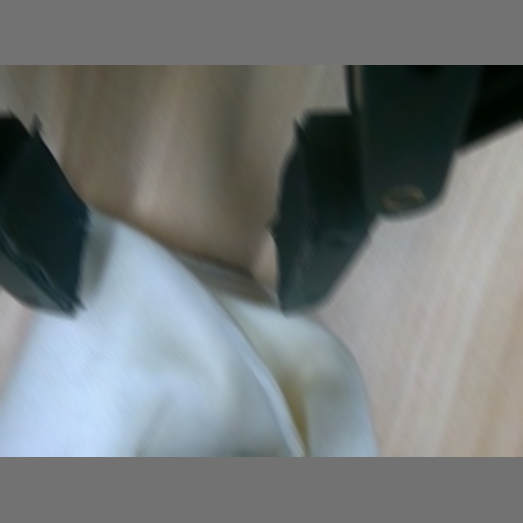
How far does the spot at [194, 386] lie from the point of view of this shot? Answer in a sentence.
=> The camera is 3.6 in from the spot at [194, 386].
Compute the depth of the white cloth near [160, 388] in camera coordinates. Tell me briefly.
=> Somewhere near 3.6 in.
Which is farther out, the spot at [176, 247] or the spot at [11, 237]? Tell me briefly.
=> the spot at [176, 247]
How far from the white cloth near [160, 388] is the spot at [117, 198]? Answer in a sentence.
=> That's roughly 1.8 in.
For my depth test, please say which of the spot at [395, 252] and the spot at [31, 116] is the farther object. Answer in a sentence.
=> That would be the spot at [395, 252].
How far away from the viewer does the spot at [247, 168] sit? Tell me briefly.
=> Close to 4.3 in.
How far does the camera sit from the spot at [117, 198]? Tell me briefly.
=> Around 4.1 in.
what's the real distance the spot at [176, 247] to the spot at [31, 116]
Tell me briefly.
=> Approximately 1.8 in.
